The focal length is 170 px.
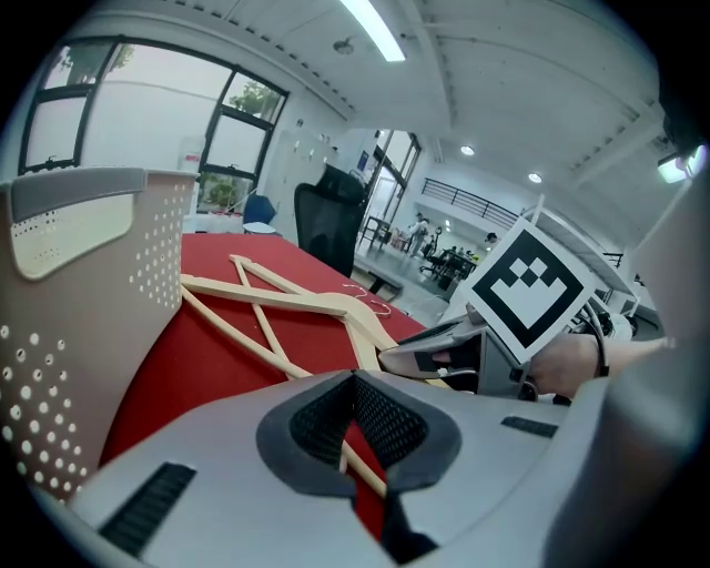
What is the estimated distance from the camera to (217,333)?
147mm

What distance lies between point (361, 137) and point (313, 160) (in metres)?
1.823

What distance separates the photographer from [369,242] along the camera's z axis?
14.695 feet

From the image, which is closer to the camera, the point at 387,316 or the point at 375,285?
the point at 387,316

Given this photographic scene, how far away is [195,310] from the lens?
15.3 centimetres

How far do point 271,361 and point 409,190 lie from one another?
6.360 m

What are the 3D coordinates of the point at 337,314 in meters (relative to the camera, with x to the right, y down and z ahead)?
(-0.020, 0.041, 0.237)

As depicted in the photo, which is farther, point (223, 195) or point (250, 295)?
point (223, 195)

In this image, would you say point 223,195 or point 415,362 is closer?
point 415,362

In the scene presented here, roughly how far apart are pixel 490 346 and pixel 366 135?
4.557m

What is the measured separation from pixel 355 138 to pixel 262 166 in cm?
208.3

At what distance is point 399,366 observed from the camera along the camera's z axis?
15.6 centimetres

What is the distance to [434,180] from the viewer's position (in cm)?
466.5

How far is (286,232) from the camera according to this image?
2.490 metres

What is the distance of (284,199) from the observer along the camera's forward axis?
7.075 feet

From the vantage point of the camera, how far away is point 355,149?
307.5 cm

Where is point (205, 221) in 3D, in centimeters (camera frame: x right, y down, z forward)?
(-184.1, -81.8, 164.5)

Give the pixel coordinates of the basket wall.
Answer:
(90, 323)
